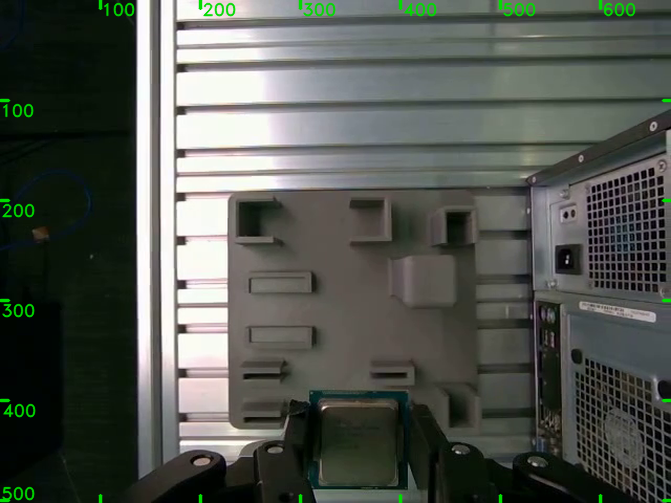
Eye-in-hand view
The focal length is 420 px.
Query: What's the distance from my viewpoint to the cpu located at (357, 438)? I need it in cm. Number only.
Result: 15.5
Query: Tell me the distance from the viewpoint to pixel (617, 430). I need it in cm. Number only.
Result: 25.3
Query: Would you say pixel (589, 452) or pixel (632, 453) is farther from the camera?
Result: pixel (589, 452)
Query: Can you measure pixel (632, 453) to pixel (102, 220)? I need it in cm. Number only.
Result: 135.0
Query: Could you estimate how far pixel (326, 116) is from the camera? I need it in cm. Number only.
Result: 37.8
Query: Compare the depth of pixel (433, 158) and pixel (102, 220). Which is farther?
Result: pixel (102, 220)
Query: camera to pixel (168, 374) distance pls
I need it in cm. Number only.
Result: 37.5
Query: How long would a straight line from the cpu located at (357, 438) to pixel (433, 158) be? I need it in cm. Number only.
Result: 28.3
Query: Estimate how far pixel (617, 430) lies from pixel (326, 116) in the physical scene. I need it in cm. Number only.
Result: 32.3
